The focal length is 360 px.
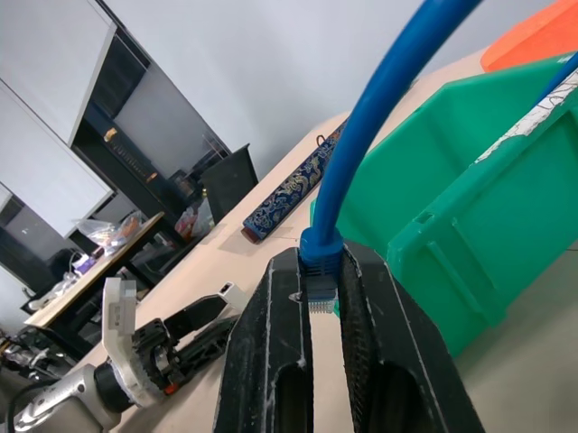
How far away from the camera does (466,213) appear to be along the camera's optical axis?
0.477 ft

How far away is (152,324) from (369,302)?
0.301m

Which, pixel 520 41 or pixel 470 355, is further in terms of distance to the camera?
pixel 520 41

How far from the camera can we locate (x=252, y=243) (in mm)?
507

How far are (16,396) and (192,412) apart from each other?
5.91 inches

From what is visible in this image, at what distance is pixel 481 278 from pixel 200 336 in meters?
0.252

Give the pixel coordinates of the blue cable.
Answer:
(362, 119)

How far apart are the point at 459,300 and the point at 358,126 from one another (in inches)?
4.84

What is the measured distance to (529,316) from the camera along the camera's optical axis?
0.530 feet

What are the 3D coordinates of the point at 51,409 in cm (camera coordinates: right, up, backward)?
(-19.1, -15.9, -29.0)

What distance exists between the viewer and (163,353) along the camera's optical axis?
0.311 m

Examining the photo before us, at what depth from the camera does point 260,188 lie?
2.467ft

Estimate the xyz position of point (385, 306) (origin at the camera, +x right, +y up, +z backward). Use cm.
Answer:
(1.9, -1.7, -6.6)

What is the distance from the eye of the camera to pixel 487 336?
0.167m

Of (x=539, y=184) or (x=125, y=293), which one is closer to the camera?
(x=539, y=184)

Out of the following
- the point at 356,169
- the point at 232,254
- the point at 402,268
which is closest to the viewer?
the point at 356,169

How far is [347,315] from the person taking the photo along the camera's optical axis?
7.4 cm

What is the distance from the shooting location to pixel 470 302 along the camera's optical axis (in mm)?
152
